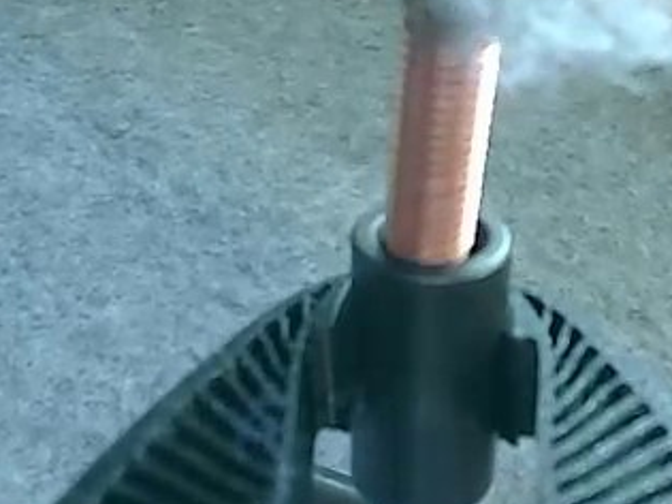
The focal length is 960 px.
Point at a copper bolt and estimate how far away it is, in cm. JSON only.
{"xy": [446, 95], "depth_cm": 9.9}
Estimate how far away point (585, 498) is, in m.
0.087
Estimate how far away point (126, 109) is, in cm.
39.5
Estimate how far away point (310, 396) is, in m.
0.104
